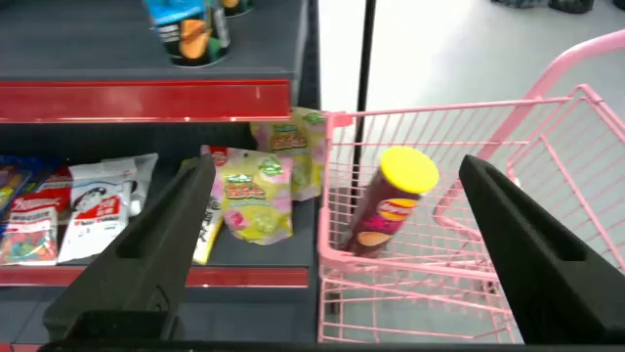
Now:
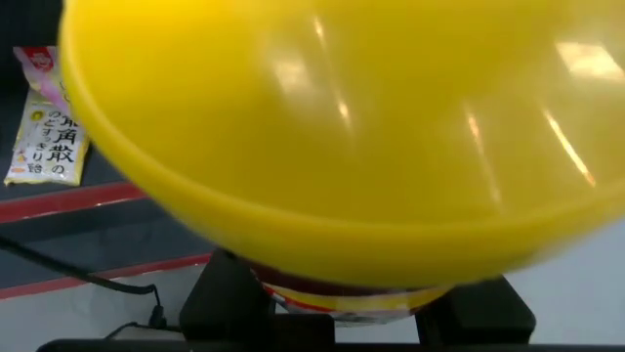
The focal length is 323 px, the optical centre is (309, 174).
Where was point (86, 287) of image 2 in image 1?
out of view
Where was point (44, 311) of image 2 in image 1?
out of view
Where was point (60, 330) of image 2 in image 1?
out of view
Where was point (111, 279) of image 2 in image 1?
out of view
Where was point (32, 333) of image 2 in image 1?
out of view
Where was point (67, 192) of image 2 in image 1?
[193, 268]
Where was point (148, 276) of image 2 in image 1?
out of view
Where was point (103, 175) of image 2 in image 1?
[227, 258]
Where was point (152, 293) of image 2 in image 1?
out of view
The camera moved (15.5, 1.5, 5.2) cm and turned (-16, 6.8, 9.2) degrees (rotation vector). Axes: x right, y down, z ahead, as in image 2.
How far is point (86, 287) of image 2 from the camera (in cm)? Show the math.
Same point in image 1: out of view, so can't triangulate
Depth by eye ≈ 95.1 cm
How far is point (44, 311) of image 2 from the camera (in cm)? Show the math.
Same point in image 1: out of view, so can't triangulate
Depth by eye ≈ 93.1 cm
